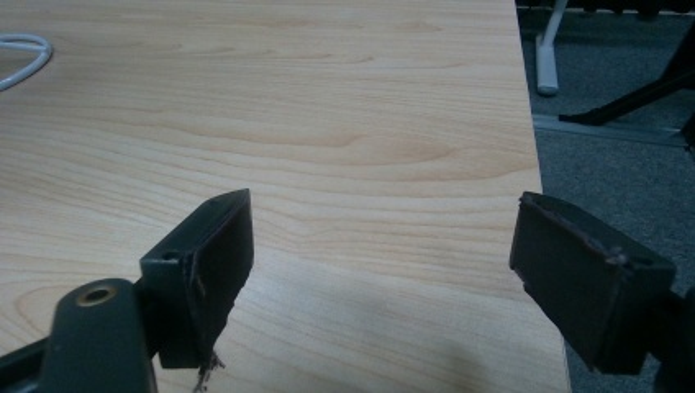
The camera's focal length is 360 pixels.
In the actual world, the point at column 461, row 41 is how far from the point at column 179, row 187? No need to be exact. Tell me briefly. -> Roughly 234 mm in a straight line.
In the actual world, the point at column 608, row 172 is how far from the point at column 208, row 135? No need to be exact. Tell me briefly. -> Roughly 1148 mm in a straight line.
In the actual world, the point at column 610, row 59 is how far from the point at column 248, row 45? No need to be exact. Tell me briefly. -> Roughly 1706 mm in a straight line.
Could you estimate how far the point at column 608, row 172 is from the camera? No need to be exact. Tell me briefly. -> It's 1006 mm away.
Determine whether the point at column 179, row 187 or the point at column 461, row 41 is closer to the camera. Tell me briefly. -> The nearer one is the point at column 179, row 187.
Range to the point at column 208, row 135? No need to be exact. Tell me briefly. -> It's 210 mm away.
Distance of the point at column 610, row 59 from the lens? No need to be exact. Tell me briefly. -> Around 1459 mm.
